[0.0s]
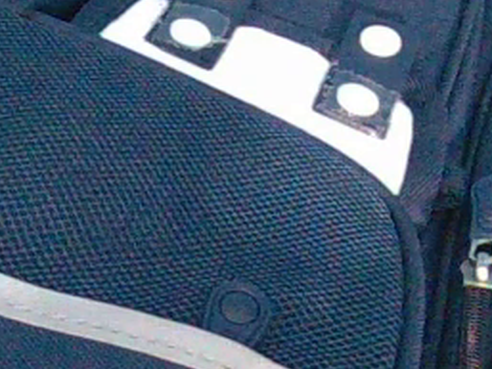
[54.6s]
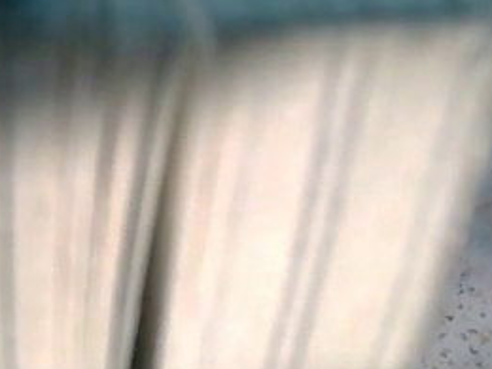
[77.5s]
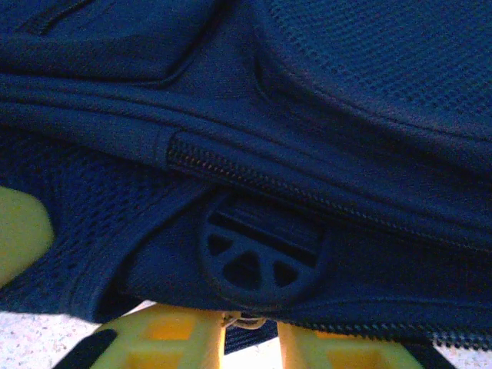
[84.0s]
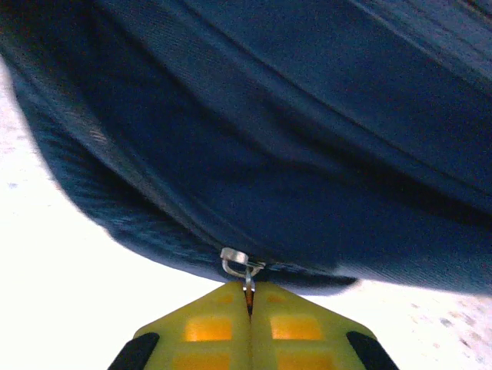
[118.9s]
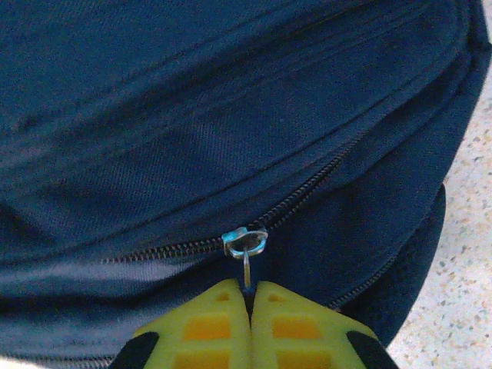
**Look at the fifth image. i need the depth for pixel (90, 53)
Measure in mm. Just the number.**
92

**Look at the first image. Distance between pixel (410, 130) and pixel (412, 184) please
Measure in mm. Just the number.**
23

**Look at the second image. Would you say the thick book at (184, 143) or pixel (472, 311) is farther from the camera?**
pixel (472, 311)

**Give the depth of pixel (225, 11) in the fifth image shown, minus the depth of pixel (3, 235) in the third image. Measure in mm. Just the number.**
30

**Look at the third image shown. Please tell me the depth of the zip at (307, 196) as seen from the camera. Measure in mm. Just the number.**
71

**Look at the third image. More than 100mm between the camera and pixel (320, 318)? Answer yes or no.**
no

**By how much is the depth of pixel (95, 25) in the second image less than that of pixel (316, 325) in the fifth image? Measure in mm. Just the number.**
21

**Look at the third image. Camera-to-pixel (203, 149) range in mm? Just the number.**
76

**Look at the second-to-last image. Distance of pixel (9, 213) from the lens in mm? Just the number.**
173

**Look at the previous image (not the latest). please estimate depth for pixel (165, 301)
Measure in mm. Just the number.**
155

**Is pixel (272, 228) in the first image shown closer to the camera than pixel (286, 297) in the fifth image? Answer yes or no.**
no

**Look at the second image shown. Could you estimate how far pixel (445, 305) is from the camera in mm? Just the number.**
295

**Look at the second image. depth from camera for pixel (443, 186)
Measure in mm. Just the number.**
55

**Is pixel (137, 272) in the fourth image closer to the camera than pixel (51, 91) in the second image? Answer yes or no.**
no

